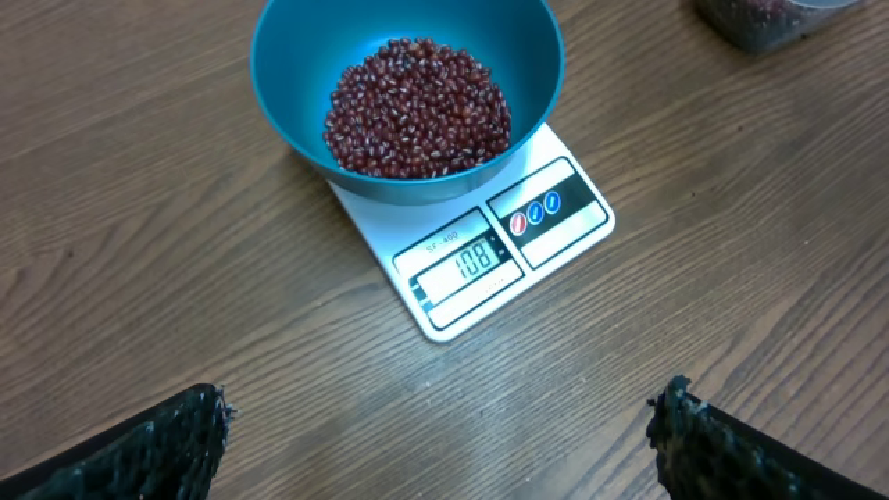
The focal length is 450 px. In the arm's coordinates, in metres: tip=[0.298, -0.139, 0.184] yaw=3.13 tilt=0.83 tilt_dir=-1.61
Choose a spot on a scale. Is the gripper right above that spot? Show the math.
Scale: pixel (478, 264)
Where the gripper would land: (435, 421)
Gap right in the picture ≈ 0.026 m
Gap up in the picture ≈ 0.094 m
Picture right, in the arm's axes = (cos(yaw), sin(yaw)) = (cos(3.13), sin(3.13)) = (-1.000, 0.012)
Picture up, in the arm's axes = (-sin(yaw), cos(yaw)) = (-0.012, -1.000)
Move = gap right × picture right + gap up × picture up = 0.026 × (-1.000, 0.012) + 0.094 × (-0.012, -1.000) = (-0.027, -0.094) m
Goal = tip + move = (0.298, -0.139) + (-0.027, -0.094) = (0.271, -0.233) m
Length of the move = √((-0.027)² + (-0.094)²) = 0.098 m
Lined up (within 0.02 m)? 0.098 ≥ 0.02, so no
